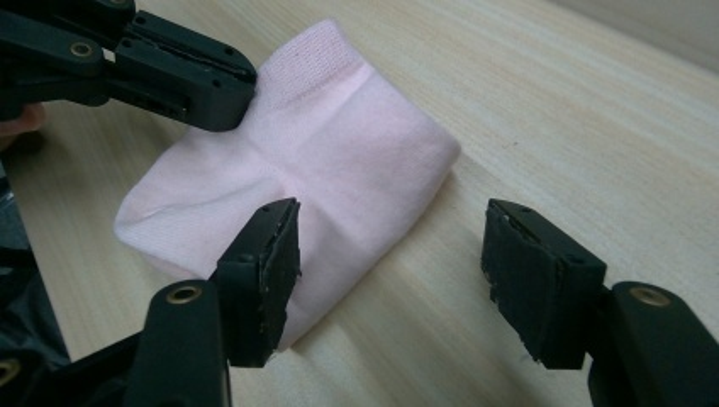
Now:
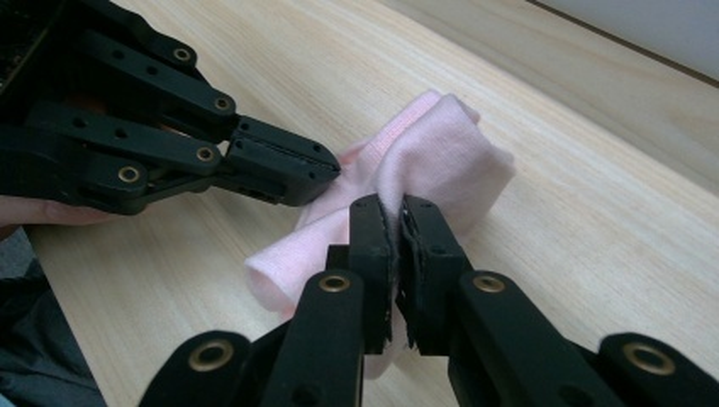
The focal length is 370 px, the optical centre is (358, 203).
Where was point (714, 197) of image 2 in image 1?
out of view
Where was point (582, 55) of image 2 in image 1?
out of view
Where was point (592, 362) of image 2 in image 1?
on the gripper
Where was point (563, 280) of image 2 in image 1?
[653, 253]
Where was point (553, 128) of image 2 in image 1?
[630, 69]
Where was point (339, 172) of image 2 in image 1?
moved
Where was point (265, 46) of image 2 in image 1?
out of view
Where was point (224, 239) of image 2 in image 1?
hidden
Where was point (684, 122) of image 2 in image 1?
out of view
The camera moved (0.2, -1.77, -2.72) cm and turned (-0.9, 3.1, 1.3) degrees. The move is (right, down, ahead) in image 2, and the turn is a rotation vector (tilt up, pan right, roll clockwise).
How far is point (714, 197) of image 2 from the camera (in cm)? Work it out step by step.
Same point in image 1: out of view, so can't triangulate
Depth ≈ 13.3 cm
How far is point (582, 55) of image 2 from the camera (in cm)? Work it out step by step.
Same point in image 1: out of view, so can't triangulate
Depth ≈ 16.6 cm
